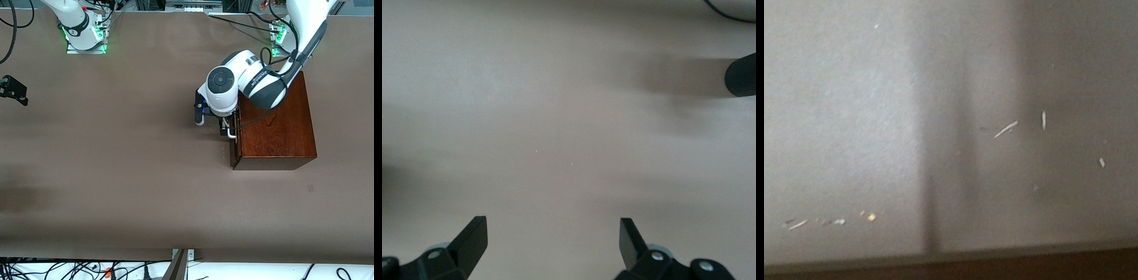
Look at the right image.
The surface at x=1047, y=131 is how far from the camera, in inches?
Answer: Roughly 11 inches.
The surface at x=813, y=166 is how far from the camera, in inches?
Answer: Roughly 11 inches.
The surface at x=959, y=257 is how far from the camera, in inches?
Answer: Roughly 12 inches.
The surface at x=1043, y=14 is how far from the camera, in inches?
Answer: Roughly 10 inches.
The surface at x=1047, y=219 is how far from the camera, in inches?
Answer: Roughly 11 inches.
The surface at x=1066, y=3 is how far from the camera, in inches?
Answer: Roughly 10 inches.
